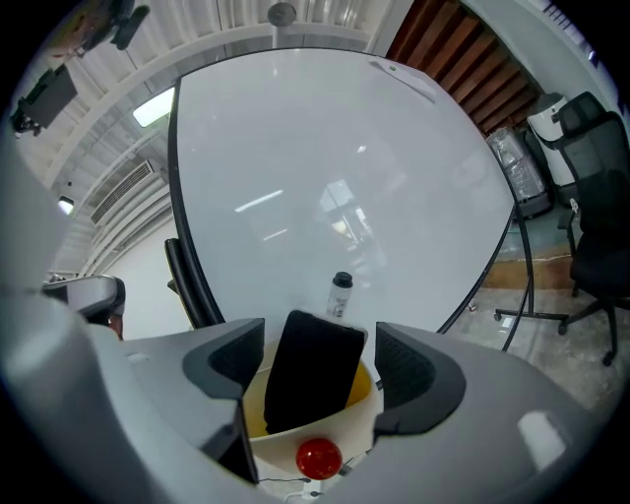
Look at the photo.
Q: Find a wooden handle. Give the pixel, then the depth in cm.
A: no wooden handle in this image
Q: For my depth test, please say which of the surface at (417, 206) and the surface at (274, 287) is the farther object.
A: the surface at (417, 206)
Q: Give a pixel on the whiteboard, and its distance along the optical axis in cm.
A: (325, 178), 19.8 centimeters
